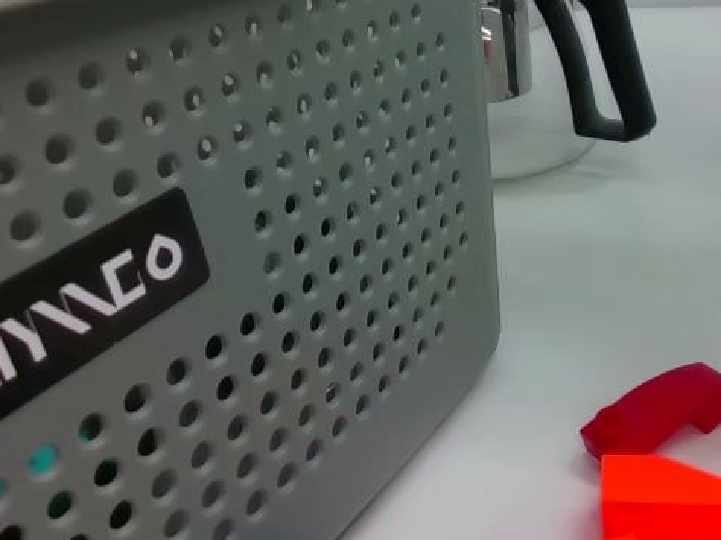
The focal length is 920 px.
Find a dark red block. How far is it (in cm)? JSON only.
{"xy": [660, 409], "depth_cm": 27.2}
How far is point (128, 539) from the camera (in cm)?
18.4
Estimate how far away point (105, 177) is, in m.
0.169
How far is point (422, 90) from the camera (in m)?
0.257
